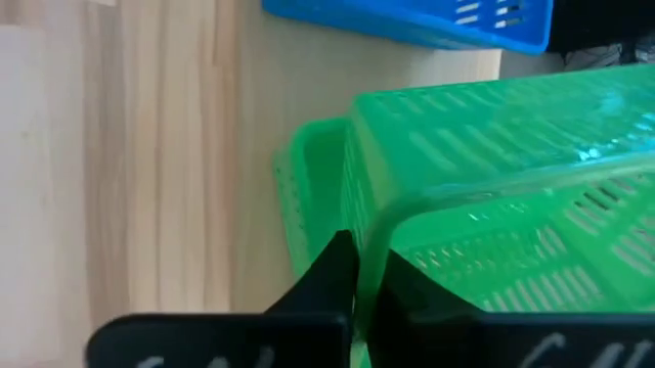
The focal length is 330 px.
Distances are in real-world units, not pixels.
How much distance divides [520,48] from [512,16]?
28 millimetres

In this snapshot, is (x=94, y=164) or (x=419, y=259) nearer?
(x=419, y=259)

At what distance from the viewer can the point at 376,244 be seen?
0.242 ft

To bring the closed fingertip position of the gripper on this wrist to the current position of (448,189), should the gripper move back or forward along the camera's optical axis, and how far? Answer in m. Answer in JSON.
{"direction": "back", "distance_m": 0.044}

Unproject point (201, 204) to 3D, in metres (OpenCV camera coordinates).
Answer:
(-0.112, 0.017, 0.295)

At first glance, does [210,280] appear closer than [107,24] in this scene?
No

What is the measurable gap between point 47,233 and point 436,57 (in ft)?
0.989

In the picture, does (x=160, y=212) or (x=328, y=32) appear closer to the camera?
(x=328, y=32)

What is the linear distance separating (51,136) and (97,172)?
3.7 centimetres

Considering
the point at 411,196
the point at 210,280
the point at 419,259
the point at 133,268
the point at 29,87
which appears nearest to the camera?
the point at 411,196

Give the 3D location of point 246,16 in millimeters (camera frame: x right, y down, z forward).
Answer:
(-37, -77, 151)

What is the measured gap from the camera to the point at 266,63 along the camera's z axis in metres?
0.158

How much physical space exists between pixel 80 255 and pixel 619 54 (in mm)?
2710

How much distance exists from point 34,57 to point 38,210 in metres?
0.106

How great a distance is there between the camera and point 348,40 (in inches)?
7.03

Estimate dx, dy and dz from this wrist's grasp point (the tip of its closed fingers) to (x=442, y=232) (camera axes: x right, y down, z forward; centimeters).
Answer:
(5.8, 0.9, 9.0)

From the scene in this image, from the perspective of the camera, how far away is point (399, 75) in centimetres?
20.1

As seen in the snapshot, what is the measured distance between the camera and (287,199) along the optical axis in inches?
6.37

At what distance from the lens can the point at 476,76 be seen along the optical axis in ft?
0.785

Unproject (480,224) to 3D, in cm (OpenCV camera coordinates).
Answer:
(9.1, 2.3, 19.7)

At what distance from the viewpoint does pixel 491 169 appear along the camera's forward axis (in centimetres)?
6.9

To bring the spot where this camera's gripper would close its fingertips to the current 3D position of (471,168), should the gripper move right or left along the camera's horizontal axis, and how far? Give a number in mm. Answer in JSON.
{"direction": "right", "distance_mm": 20}

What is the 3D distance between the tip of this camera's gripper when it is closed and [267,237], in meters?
0.073

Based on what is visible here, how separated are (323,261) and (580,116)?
0.076 m

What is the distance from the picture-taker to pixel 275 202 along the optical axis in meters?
0.169

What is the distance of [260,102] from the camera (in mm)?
159

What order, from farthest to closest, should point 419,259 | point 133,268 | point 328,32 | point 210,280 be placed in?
point 210,280, point 133,268, point 419,259, point 328,32
